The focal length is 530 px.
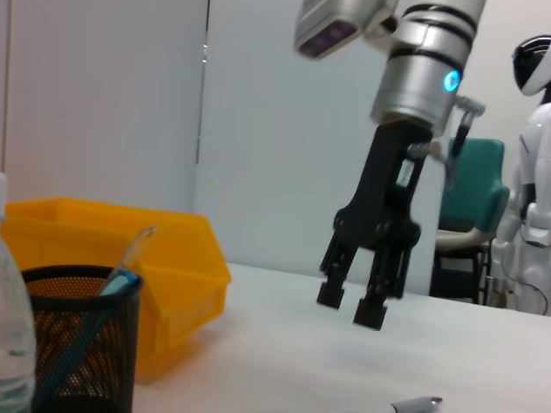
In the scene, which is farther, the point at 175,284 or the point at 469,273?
the point at 469,273

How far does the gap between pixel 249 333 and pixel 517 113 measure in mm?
2325

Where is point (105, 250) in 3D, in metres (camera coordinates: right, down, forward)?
(-0.136, 0.035, 0.425)

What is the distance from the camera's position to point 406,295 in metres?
0.775

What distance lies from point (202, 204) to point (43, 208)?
35.9cm

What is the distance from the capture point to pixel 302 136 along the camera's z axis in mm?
840

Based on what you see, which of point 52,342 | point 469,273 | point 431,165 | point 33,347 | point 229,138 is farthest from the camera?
point 469,273

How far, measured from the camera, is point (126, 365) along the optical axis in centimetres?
33.5

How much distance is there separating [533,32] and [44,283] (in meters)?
2.629

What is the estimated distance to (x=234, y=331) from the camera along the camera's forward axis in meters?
0.567

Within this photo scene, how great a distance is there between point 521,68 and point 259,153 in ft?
4.818

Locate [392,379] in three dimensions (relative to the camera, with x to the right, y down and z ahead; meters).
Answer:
(0.105, 0.156, 0.482)

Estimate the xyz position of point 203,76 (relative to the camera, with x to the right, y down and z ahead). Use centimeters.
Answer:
(-11.9, -21.6, 87.8)

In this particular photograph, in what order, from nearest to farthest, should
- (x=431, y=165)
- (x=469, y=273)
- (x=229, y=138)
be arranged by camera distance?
(x=431, y=165) → (x=229, y=138) → (x=469, y=273)

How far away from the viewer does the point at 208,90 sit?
879mm

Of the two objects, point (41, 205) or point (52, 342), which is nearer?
point (52, 342)

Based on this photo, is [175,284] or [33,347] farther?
[175,284]

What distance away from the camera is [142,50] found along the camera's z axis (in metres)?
0.711

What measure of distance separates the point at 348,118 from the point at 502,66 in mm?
2007

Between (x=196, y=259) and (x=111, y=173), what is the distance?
21.4 centimetres

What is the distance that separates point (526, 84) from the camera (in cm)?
194.2

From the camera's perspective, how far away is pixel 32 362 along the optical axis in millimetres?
227

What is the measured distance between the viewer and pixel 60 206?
58.4 cm
